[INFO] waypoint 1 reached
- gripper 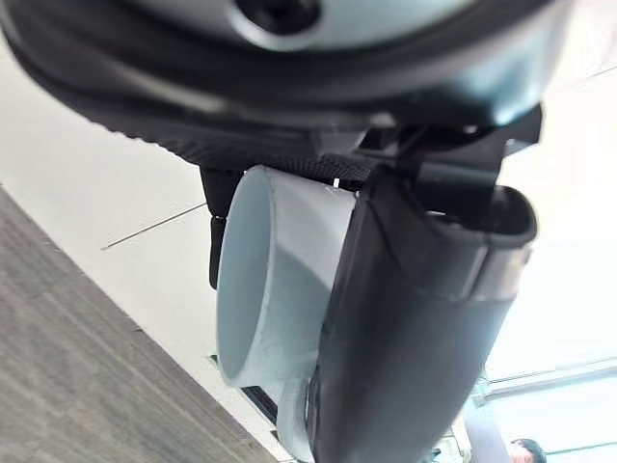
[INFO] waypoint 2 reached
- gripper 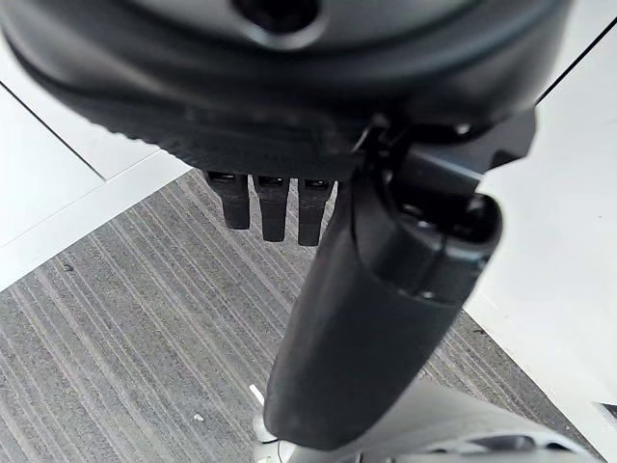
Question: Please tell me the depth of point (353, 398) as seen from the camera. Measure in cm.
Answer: 9.2 cm

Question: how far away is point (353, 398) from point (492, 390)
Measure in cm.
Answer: 57.6 cm

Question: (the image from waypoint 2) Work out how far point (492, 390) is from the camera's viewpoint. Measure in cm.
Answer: 53.1 cm

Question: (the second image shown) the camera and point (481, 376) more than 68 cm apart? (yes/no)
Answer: No

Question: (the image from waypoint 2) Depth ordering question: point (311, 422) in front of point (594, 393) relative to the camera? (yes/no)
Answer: Yes

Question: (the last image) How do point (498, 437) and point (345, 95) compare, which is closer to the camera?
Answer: Point (345, 95)

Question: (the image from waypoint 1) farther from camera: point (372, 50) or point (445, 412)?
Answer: Point (445, 412)

